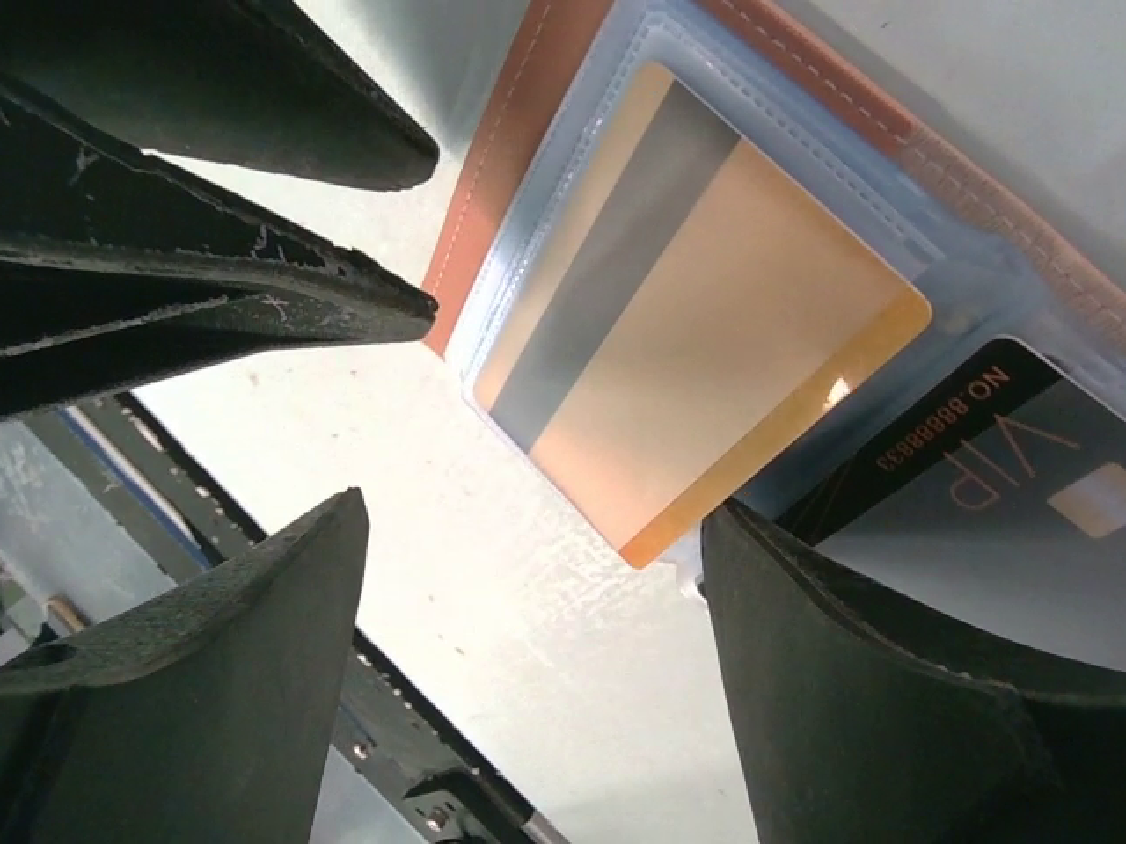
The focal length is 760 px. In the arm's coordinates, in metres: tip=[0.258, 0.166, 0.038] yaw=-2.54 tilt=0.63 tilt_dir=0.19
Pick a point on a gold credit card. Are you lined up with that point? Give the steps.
Gold credit card: at (685, 336)
Where the gripper would land if lowered straight down: (563, 474)
Error right in the picture ≈ 0.021 m
Error up in the picture ≈ 0.040 m
Picture right, in the arm's axes = (cos(yaw), sin(yaw)) = (cos(-2.54), sin(-2.54)) = (-0.824, -0.566)
Picture up, in the arm's axes = (-sin(yaw), cos(yaw)) = (0.566, -0.824)
Move = error right × picture right + error up × picture up = 0.021 × (-0.824, -0.566) + 0.040 × (0.566, -0.824) = (0.005, -0.045) m
New position = tip + move = (0.258, 0.166) + (0.005, -0.045) = (0.263, 0.121) m
Distance to move = √(0.005² + (-0.045)²) = 0.045 m
Lined up (within 0.02 m)? 0.045 ≥ 0.02, so no
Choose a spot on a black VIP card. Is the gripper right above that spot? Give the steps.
Black VIP card: at (1019, 477)
Where the gripper would land if lowered straight down: (563, 474)
Error right in the picture ≈ 0.074 m
Error up in the picture ≈ 0.029 m
Picture right, in the arm's axes = (cos(yaw), sin(yaw)) = (cos(-2.54), sin(-2.54)) = (-0.824, -0.566)
Picture up, in the arm's axes = (-sin(yaw), cos(yaw)) = (0.566, -0.824)
Move = error right × picture right + error up × picture up = 0.074 × (-0.824, -0.566) + 0.029 × (0.566, -0.824) = (-0.045, -0.066) m
New position = tip + move = (0.258, 0.166) + (-0.045, -0.066) = (0.213, 0.100) m
Distance to move = √((-0.045)² + (-0.066)²) = 0.080 m
Lined up (within 0.02 m)? 0.080 ≥ 0.02, so no
